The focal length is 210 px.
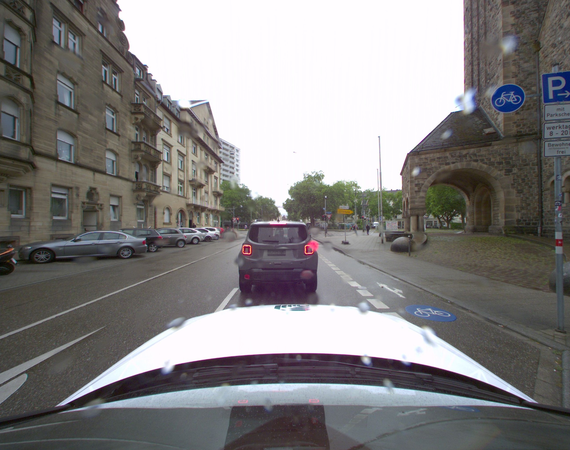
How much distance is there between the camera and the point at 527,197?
13.5m

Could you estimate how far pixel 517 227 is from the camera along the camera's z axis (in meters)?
13.7

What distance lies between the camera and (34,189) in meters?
12.1

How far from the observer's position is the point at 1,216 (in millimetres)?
10700

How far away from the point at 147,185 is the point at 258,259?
21.1 m

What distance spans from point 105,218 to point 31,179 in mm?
5329

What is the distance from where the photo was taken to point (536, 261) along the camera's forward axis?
7219mm

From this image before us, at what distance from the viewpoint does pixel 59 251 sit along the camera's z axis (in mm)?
9303

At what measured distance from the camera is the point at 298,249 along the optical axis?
4.51 meters

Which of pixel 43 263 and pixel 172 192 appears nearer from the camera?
pixel 43 263

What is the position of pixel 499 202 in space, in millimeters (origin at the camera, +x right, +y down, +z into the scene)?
(14447, -1431, 14626)

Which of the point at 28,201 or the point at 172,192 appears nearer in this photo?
the point at 28,201

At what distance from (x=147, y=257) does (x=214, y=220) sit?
32439 mm

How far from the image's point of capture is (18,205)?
39.3 ft

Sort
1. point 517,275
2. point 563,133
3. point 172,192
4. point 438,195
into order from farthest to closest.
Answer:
point 438,195
point 172,192
point 517,275
point 563,133

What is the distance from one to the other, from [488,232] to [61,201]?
3133cm

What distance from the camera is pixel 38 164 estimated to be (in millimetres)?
12290

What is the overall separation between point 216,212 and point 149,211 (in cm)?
2099

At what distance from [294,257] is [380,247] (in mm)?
10159

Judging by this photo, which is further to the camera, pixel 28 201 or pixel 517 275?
pixel 28 201

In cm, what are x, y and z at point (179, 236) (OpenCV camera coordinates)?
(-860, 102, 1668)

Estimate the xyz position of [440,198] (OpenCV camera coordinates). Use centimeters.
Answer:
(4161, -688, 5870)

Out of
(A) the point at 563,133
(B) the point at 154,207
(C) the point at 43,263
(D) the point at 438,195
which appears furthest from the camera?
(D) the point at 438,195
